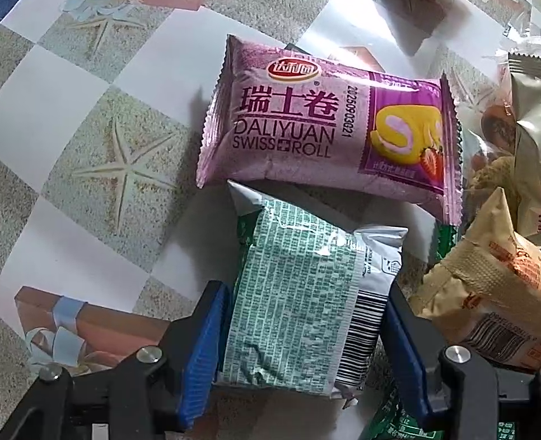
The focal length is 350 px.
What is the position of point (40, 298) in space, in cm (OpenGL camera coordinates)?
(-10.3, -3.6, -12.6)

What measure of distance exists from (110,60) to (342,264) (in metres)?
0.145

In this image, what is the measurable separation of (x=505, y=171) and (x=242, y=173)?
11.8 centimetres

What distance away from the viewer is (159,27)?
0.150m

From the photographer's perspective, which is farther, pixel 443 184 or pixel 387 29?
pixel 387 29

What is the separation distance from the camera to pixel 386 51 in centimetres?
16.0

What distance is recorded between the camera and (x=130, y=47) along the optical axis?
147 mm

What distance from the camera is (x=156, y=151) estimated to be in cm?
14.2

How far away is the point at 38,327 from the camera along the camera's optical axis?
0.124 meters

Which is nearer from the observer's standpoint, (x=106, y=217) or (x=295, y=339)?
(x=295, y=339)

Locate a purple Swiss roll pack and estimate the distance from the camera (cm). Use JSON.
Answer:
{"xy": [329, 129], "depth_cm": 11.3}

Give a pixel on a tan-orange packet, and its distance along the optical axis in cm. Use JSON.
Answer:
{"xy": [503, 292], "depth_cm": 9.8}

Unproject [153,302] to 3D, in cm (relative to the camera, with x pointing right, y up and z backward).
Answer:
(-4.8, -3.4, -13.2)

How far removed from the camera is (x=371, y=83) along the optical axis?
0.376ft

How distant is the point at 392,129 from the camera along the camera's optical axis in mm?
113

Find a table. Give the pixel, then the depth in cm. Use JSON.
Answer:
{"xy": [21, 129], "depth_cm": 13.6}

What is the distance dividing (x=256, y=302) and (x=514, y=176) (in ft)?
0.406

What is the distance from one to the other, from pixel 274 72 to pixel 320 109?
22 millimetres

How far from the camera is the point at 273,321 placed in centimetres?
10.5

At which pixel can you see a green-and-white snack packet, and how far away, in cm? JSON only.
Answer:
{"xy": [301, 309], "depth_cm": 10.5}

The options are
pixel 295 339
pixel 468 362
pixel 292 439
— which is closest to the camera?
pixel 468 362
